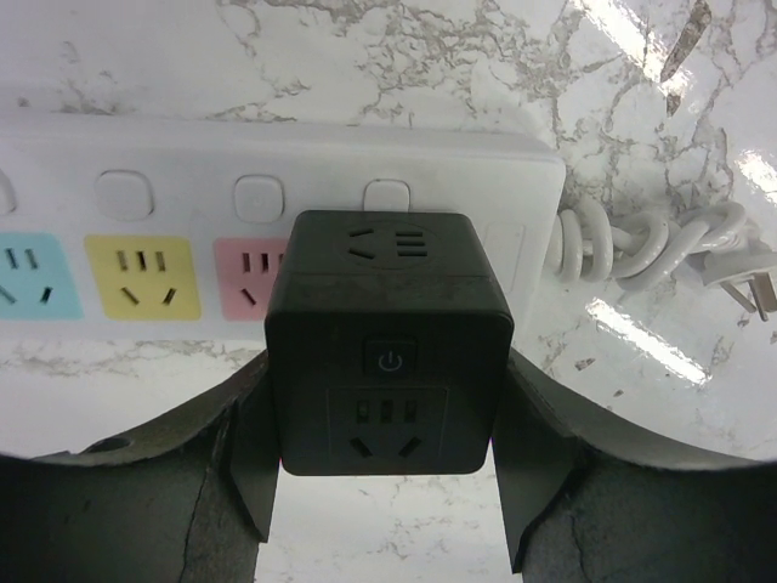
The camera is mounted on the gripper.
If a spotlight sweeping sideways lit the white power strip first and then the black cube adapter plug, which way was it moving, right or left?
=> right
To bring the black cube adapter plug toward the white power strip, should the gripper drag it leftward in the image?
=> yes
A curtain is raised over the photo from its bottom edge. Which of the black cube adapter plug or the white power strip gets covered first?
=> the black cube adapter plug
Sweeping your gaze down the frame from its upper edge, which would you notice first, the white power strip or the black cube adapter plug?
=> the white power strip
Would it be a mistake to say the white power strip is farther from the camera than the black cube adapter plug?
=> no
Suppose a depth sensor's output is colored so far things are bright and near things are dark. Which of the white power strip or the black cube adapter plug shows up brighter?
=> the white power strip
